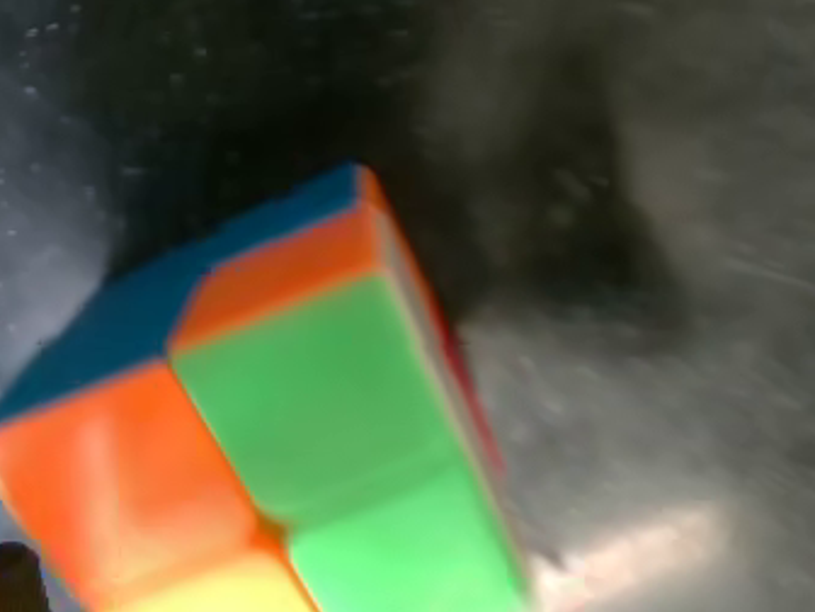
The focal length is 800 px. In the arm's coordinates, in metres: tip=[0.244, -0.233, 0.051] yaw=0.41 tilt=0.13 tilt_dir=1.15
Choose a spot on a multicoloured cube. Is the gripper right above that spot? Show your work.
Multicoloured cube: pixel (231, 452)
Where the gripper would land: (427, 567)
Offset right in the image ≈ -0.023 m
Offset up in the image ≈ 0.018 m
Image right, in the arm's axes = (cos(yaw), sin(yaw)) = (cos(0.41), sin(0.41)) = (0.917, 0.399)
Image up, in the arm's axes = (-sin(yaw), cos(yaw)) = (-0.399, 0.917)
Move = offset right × image right + offset up × image up = -0.023 × (0.917, 0.399) + 0.018 × (-0.399, 0.917) = (-0.028, 0.007) m
New position = tip + move = (0.244, -0.233) + (-0.028, 0.007) = (0.216, -0.226) m
Length of the move = √((-0.028)² + 0.007²) = 0.029 m
Lined up (within 0.02 m)? 0.029 ≥ 0.02, so no
